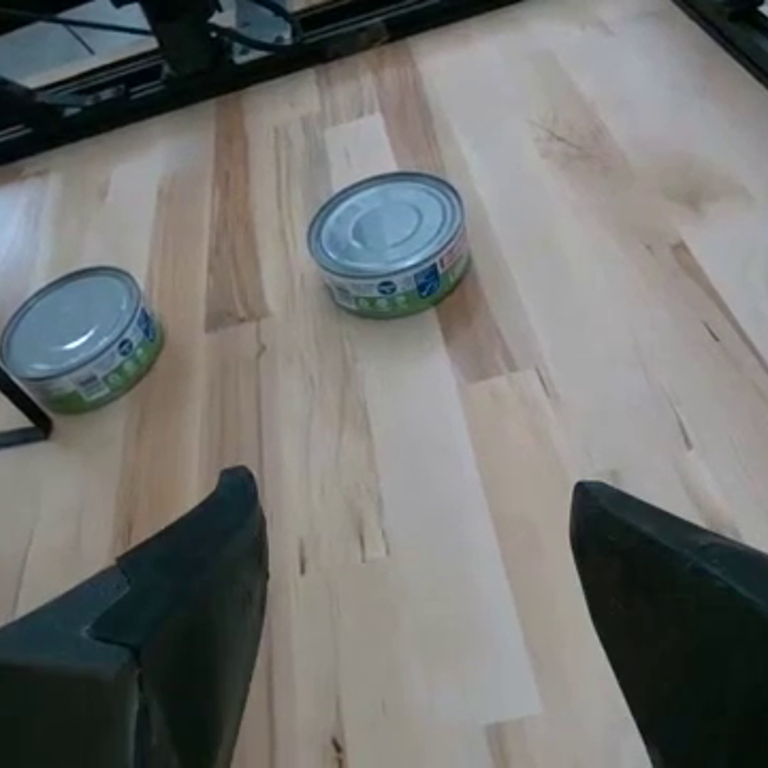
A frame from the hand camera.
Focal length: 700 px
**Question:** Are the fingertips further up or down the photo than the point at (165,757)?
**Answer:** Up.

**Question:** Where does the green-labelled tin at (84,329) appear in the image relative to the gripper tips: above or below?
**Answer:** Above.

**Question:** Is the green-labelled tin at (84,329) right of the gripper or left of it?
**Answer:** Left.

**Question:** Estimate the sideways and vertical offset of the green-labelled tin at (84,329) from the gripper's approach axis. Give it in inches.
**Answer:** Left by 6.4 in, then down by 1.8 in.

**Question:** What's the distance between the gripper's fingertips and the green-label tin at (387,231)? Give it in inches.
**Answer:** 11.0 in.

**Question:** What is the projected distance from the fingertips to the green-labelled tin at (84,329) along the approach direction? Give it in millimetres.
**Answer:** 271 mm.

